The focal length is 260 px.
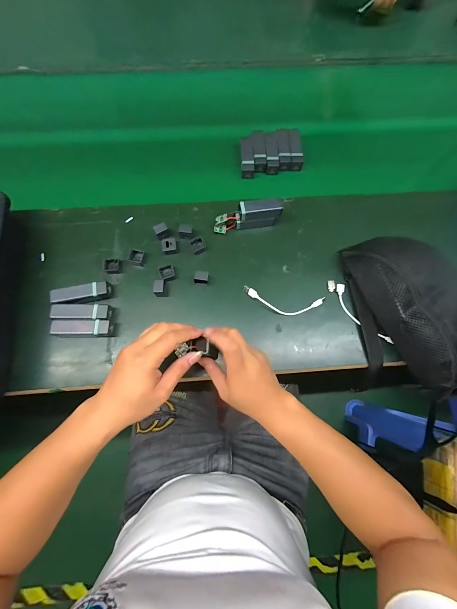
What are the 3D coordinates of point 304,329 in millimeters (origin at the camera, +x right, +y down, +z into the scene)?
(132, 42, 449)

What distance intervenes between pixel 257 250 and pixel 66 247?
360mm

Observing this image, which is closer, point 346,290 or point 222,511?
point 222,511

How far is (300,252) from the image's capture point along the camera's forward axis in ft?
1.597

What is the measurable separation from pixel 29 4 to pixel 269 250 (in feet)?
4.223

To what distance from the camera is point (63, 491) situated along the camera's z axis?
297 millimetres

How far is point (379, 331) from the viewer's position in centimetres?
43.8

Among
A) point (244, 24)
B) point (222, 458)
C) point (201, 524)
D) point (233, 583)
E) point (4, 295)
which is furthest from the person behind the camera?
point (244, 24)

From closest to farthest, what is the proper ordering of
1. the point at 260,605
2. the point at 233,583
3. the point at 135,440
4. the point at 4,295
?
1. the point at 260,605
2. the point at 233,583
3. the point at 4,295
4. the point at 135,440

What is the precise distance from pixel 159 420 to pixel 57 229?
1.371 feet

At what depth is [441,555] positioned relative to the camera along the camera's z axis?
279mm

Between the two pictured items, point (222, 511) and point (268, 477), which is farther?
point (268, 477)

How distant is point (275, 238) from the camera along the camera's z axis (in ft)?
1.618

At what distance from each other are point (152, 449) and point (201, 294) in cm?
31.9

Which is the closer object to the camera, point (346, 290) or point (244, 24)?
point (346, 290)

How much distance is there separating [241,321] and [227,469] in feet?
0.863

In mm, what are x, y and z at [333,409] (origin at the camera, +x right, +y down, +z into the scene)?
(424, 417, 1047)

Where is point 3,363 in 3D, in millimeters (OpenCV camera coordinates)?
(-337, 87, 404)

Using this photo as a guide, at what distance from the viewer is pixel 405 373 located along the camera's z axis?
43.1cm

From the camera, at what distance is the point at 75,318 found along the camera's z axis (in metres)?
0.437

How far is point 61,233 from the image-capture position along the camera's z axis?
0.497m

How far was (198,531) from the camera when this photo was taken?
1.110 feet

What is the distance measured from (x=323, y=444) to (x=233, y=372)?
0.549 feet
